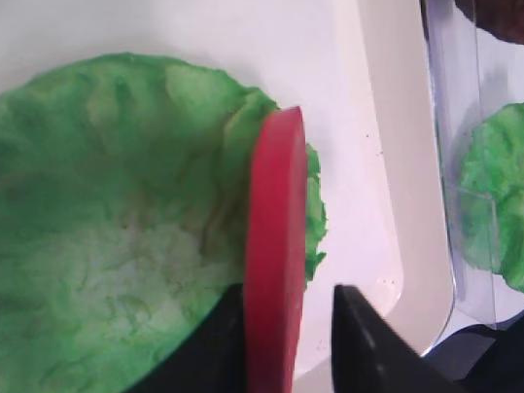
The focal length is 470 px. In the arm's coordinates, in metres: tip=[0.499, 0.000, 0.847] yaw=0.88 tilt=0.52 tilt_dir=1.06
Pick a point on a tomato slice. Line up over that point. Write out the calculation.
Tomato slice: at (275, 274)
Where the gripper would land: (226, 245)
Offset right in the picture ≈ -0.017 m, ignoring height (the point only appears right of the landing spot because of the viewpoint)
Offset up in the picture ≈ 0.021 m, ignoring height (the point only appears below the landing spot because of the viewpoint)
Picture right, in the arm's axes = (cos(yaw), sin(yaw)) = (cos(0.88), sin(0.88)) = (0.637, 0.771)
Picture up, in the arm's axes = (-sin(yaw), cos(yaw)) = (-0.771, 0.637)
Move = offset right × picture right + offset up × picture up = -0.017 × (0.637, 0.771) + 0.021 × (-0.771, 0.637) = (-0.027, 0.000) m
Goal = tip + move = (0.499, 0.000) + (-0.027, 0.000) = (0.472, 0.000) m
Distance to move = √((-0.027)² + 0.000²) = 0.027 m
Lined up before moving (within 0.02 m)? 0.027 ≥ 0.02, so no
